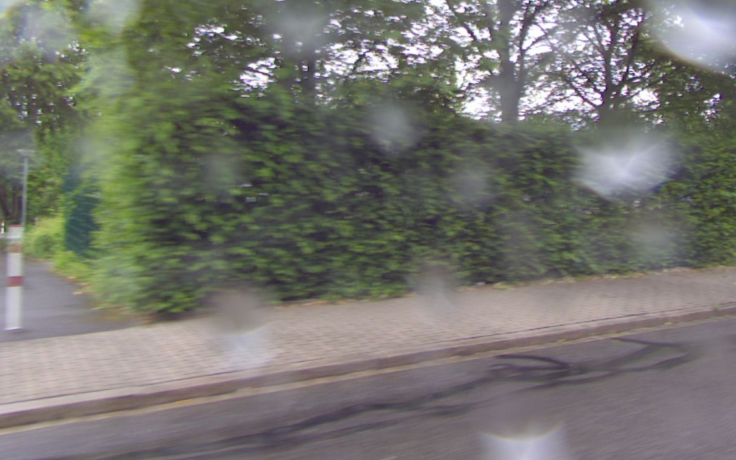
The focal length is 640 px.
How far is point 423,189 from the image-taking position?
8358 millimetres

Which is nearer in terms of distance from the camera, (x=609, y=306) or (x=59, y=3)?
(x=609, y=306)

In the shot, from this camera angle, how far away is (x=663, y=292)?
8.71 meters

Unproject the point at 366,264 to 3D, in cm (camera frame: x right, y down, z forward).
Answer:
(-2, 40, 798)

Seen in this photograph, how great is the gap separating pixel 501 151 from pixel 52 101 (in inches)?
798

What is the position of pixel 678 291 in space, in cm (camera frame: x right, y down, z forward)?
(419, 79, 887)

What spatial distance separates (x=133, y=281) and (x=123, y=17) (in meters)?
5.27

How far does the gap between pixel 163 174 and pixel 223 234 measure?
3.01 feet

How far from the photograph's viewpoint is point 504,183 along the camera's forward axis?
30.1 ft

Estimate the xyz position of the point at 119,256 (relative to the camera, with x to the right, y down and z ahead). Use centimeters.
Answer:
(-310, 32, 793)

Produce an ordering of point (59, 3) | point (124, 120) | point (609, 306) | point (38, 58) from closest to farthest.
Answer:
1. point (124, 120)
2. point (609, 306)
3. point (59, 3)
4. point (38, 58)

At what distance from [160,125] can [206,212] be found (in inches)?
42.1

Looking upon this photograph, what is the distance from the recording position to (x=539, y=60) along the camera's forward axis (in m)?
15.3

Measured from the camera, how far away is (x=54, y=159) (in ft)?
75.1

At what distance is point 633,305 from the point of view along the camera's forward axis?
7.82 metres

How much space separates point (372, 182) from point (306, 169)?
892 millimetres

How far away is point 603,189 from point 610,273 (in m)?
1.25

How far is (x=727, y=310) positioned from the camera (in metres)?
8.09

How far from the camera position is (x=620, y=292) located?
8642 millimetres

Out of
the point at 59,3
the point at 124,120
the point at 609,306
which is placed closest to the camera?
the point at 124,120

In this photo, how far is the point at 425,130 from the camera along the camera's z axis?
8355mm

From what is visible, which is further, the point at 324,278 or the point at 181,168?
the point at 324,278
